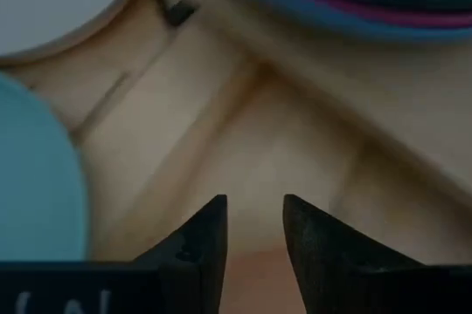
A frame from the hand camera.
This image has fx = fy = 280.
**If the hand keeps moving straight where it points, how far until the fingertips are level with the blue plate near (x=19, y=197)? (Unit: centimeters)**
3.7 centimeters

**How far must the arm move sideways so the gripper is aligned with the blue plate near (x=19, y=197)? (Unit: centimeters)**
12.5 centimeters to the left

